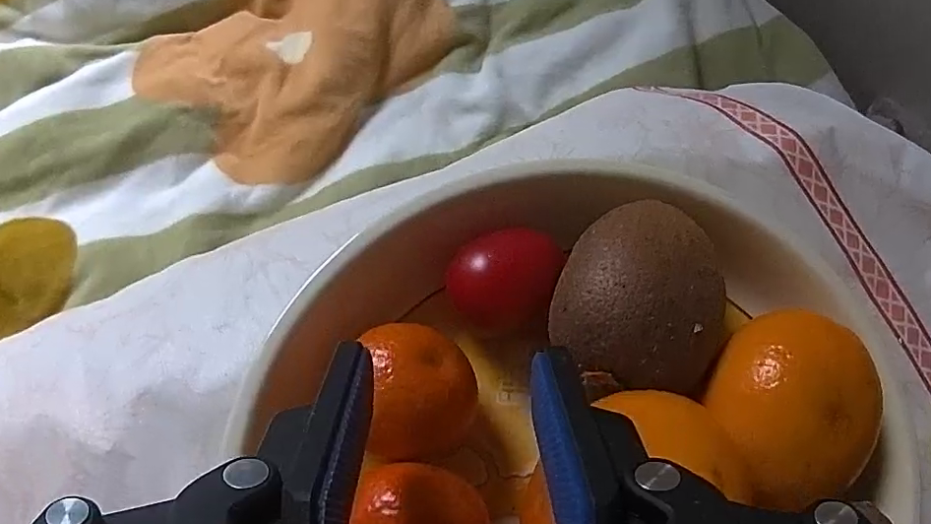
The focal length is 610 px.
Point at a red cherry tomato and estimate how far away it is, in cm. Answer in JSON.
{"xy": [503, 278], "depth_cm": 16.8}
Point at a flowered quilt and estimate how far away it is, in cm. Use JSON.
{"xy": [223, 16], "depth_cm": 52.2}
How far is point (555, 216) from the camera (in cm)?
18.4
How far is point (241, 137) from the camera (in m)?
0.447
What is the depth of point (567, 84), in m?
0.475
